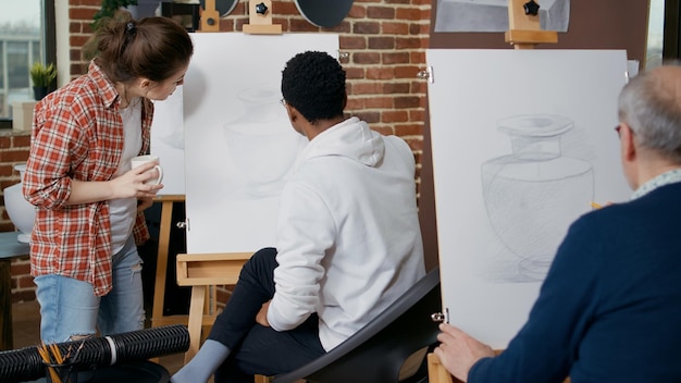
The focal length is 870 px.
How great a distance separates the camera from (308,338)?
230cm

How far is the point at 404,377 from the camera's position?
2430mm

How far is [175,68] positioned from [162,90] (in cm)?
8

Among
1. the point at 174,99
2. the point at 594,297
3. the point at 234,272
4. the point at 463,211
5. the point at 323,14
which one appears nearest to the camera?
the point at 594,297

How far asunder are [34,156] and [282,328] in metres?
0.80

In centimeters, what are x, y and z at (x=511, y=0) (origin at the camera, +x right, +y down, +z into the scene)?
(46, -52, 235)

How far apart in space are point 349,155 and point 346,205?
13 cm

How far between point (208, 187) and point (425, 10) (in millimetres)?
2172

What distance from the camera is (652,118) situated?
1.44m

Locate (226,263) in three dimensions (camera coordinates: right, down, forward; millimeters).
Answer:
(-368, 234, 2807)

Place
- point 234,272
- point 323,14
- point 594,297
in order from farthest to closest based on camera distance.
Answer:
1. point 323,14
2. point 234,272
3. point 594,297

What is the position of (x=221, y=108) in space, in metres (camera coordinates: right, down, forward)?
(-0.39, -0.27, 2.84)

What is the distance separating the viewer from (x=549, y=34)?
2.39m

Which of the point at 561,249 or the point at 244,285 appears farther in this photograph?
the point at 244,285

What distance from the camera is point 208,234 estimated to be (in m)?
2.80

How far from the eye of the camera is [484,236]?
6.91ft

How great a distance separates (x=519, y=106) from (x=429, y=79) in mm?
245

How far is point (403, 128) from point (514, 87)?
241 centimetres

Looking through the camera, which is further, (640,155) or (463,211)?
(463,211)

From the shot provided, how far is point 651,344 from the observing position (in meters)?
1.39

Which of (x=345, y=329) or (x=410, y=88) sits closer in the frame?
(x=345, y=329)

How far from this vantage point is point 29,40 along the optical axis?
4836mm

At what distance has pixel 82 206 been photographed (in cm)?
240
